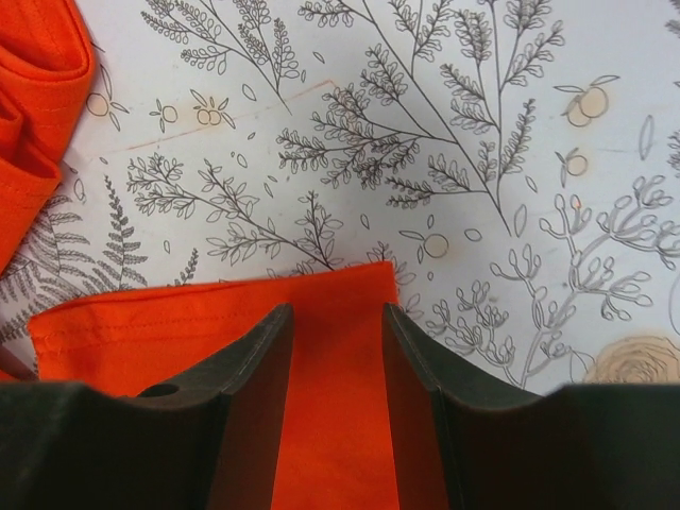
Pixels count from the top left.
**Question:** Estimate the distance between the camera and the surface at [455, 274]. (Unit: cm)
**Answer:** 16

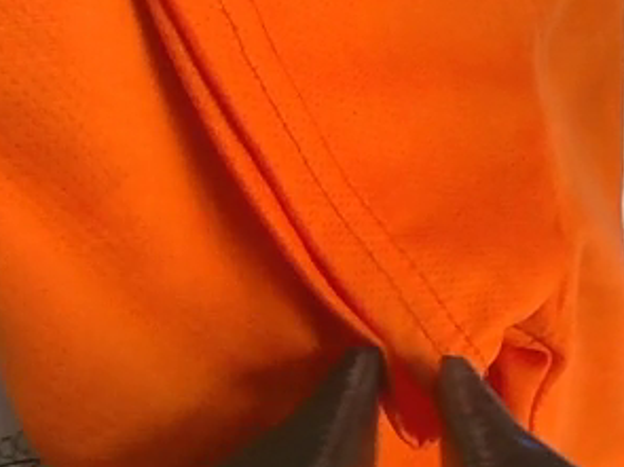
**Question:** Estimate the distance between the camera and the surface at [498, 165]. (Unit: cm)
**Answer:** 17

